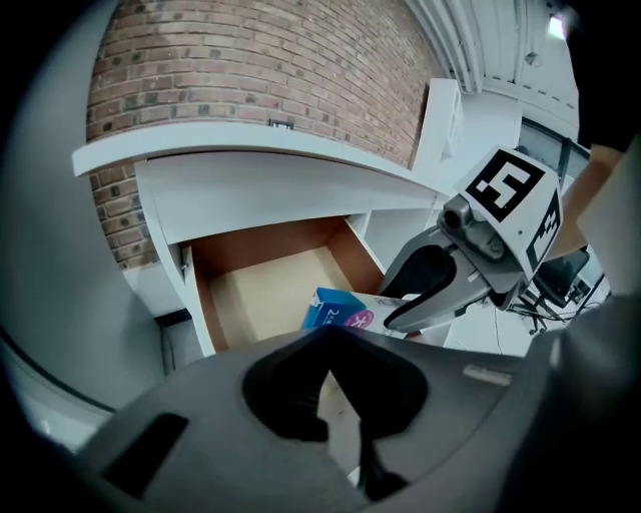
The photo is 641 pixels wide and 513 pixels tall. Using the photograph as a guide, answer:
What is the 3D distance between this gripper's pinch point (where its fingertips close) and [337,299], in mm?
19

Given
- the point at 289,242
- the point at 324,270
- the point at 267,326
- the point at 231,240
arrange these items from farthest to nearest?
the point at 324,270 > the point at 289,242 > the point at 267,326 > the point at 231,240

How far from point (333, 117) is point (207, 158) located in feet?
2.85

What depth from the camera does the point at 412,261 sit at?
161mm

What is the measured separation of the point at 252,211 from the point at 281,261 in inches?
6.95

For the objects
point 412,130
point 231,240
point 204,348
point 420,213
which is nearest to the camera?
point 204,348

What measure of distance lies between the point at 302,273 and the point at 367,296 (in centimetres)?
19.9

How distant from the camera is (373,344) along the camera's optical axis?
7.2 centimetres

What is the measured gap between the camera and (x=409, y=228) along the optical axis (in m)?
0.68

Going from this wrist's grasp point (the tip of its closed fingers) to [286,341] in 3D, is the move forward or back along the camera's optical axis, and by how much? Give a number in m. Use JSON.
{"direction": "back", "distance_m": 0.030}

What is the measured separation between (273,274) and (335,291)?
7.78 inches

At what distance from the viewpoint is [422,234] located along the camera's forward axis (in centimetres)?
15.8

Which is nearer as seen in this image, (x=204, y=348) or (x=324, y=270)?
(x=204, y=348)

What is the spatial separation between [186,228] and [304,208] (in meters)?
0.14

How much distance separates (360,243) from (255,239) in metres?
0.20

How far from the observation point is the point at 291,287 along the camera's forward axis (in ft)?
0.96

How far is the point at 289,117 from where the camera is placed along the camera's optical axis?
0.54 m

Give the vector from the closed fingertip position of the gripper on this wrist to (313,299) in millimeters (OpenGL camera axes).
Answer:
(-17, 16, -7)

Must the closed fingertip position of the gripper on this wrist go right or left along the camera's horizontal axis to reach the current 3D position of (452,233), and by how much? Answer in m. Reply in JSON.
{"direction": "right", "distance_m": 0.116}

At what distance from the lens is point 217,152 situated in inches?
3.84

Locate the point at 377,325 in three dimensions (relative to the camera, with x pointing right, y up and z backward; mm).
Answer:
(54, -75, -143)

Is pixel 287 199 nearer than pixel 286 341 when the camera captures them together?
No

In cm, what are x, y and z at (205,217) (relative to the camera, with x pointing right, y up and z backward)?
(-11.5, 3.3, -12.1)

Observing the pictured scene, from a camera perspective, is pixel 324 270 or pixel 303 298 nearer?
pixel 303 298

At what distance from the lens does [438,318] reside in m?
0.11

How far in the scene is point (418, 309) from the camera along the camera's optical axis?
0.399 ft

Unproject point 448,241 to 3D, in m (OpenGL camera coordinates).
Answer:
(0.123, 0.011, -0.127)
